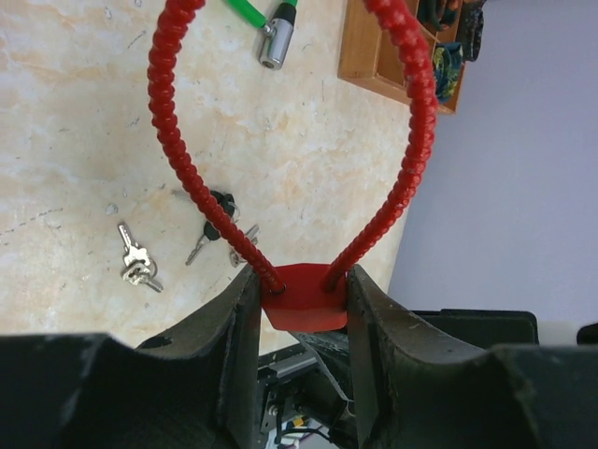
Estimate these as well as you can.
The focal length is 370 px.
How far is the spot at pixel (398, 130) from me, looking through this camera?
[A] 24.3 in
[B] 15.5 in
[A] 24.3 in
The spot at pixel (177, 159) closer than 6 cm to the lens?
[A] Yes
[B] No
[B] No
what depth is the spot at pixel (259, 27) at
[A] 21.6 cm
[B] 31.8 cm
[B] 31.8 cm
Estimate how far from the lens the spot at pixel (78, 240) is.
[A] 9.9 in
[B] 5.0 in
[A] 9.9 in
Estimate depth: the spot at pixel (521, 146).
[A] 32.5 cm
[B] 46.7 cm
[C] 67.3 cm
[C] 67.3 cm
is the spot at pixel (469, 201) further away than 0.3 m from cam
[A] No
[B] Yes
[B] Yes
